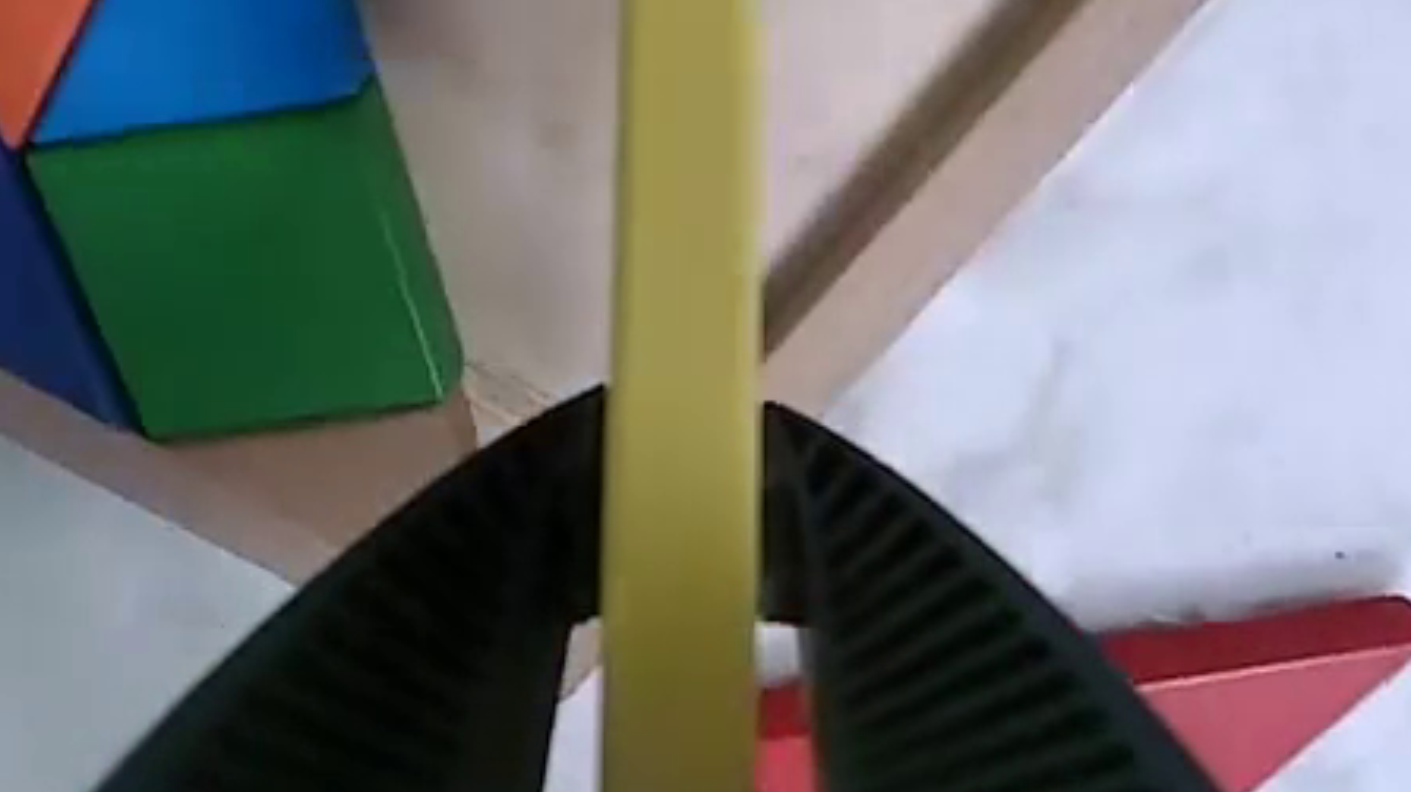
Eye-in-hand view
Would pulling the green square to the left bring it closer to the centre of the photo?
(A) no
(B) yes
(A)

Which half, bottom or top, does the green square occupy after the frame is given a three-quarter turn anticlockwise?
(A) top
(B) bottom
(A)

